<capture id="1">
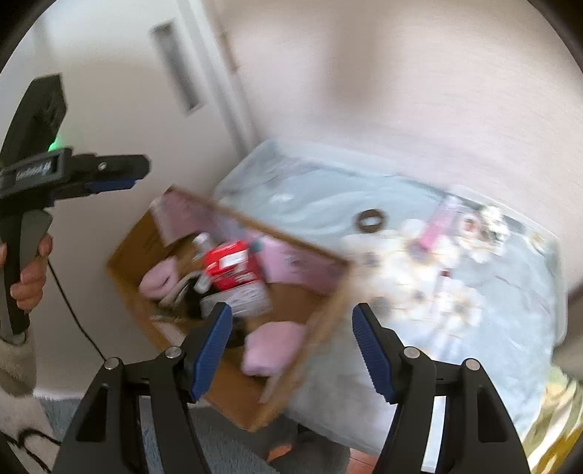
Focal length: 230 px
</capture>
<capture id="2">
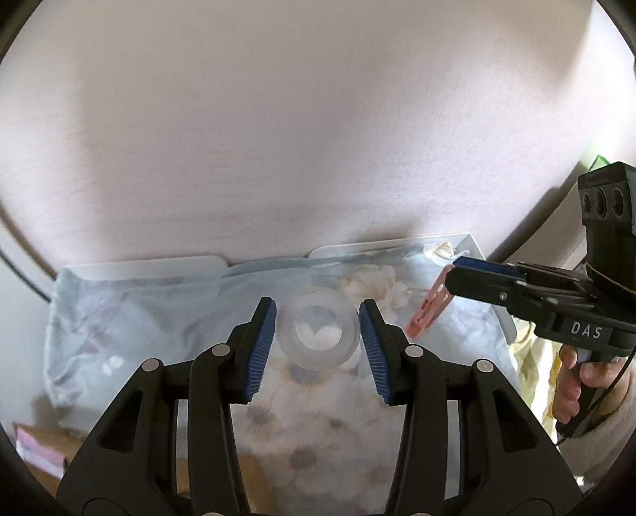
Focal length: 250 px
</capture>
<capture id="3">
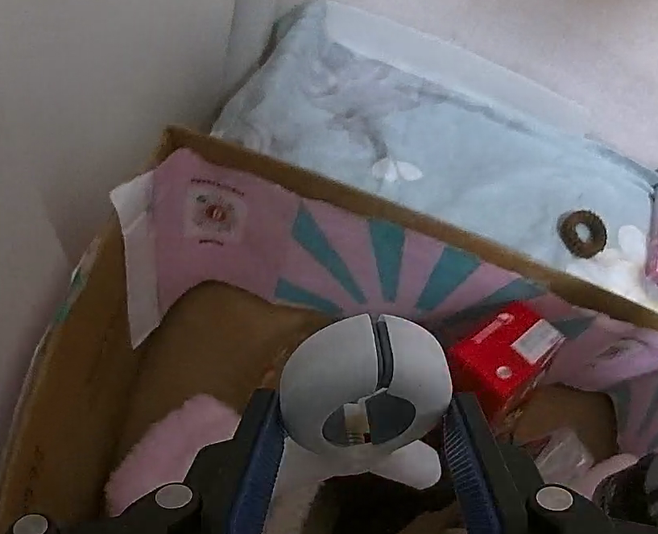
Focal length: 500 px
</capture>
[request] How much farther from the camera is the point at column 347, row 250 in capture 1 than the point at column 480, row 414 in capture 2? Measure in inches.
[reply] 10.0
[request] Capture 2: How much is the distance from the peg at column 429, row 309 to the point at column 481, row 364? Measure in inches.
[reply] 3.9
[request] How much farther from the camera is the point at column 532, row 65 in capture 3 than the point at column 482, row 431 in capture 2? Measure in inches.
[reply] 13.8
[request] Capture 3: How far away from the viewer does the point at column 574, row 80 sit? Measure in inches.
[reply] 15.5
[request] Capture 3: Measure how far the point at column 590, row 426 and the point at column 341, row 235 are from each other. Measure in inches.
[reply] 9.2
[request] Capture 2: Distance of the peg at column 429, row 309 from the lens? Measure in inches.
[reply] 6.5
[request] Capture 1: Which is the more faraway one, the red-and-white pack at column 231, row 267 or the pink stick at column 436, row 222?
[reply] pink stick
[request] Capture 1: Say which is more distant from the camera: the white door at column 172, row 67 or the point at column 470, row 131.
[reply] white door at column 172, row 67
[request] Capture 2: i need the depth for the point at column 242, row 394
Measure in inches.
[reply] 2.7
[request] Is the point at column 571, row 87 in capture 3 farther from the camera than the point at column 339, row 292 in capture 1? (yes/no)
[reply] Yes
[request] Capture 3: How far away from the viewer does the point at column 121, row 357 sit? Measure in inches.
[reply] 9.5
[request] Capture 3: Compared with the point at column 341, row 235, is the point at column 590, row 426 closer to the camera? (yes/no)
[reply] No
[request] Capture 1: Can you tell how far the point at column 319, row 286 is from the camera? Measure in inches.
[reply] 10.1
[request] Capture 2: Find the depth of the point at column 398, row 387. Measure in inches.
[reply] 2.7
